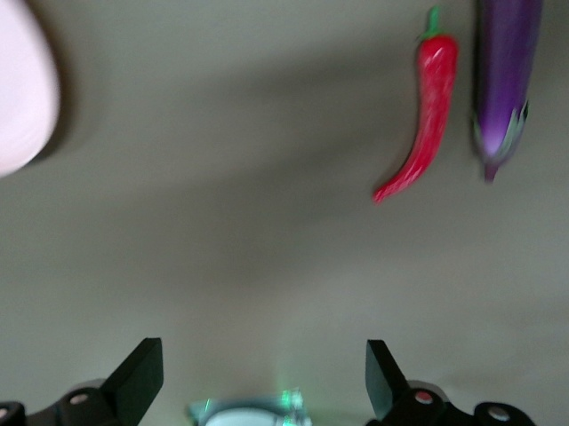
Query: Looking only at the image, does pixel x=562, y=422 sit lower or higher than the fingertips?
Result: lower
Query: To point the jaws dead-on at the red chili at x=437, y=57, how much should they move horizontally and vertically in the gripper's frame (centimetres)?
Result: 13.0 to the right and 17.9 up
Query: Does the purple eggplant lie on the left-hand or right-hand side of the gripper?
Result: right
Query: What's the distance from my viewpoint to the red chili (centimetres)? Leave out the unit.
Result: 27.2
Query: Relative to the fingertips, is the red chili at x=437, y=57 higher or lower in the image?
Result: higher
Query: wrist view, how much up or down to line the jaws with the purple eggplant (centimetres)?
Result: 19.7 up
